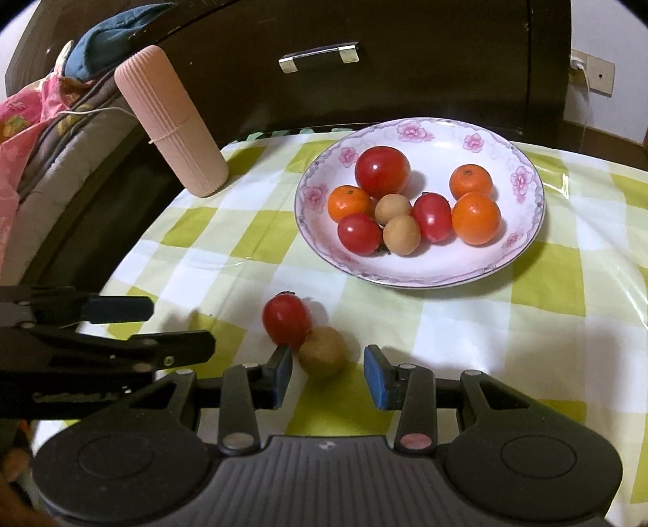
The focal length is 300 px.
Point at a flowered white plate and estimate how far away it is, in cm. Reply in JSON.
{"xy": [435, 147], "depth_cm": 24.3}
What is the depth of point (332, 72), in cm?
28.8
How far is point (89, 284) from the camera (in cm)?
31.7
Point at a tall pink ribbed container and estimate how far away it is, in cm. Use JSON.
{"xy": [147, 79], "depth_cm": 20.1}
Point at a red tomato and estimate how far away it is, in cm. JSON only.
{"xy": [381, 167], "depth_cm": 20.5}
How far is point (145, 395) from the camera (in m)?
0.070
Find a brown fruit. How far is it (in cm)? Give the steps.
Position in the image: (322, 354)
Edge pixels: (304, 371), (340, 335)
Size in the image = sqrt((340 - 304)^2 + (371 - 335)^2) = 51 px
True size ≈ 2.9 cm
Distance = focal length * true size / size in the image = 300 * 2.9 / 51 = 17.1 cm
